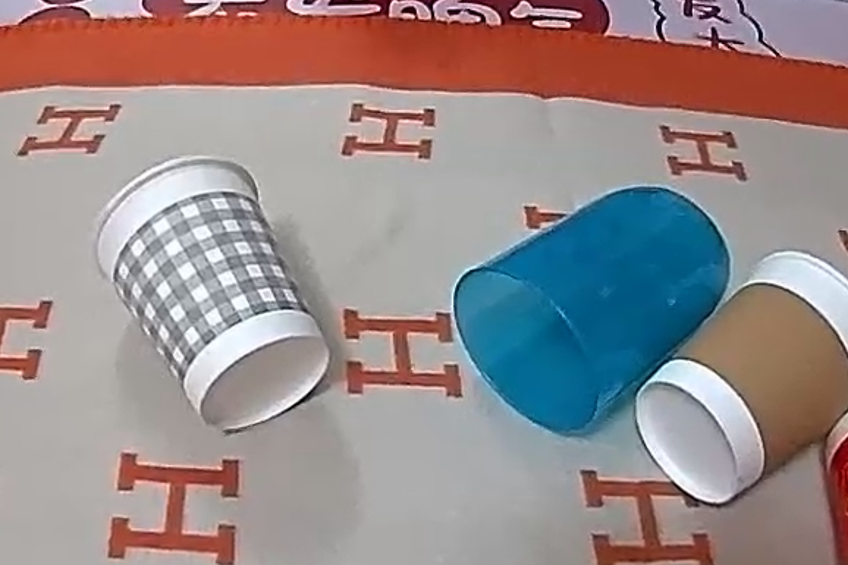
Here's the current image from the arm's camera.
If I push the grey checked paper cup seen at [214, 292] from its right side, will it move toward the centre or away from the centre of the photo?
Away from the centre.

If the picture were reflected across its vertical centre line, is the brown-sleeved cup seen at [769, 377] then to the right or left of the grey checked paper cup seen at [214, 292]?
Left.

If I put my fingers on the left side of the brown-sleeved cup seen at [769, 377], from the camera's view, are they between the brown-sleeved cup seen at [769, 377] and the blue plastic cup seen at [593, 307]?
Yes.

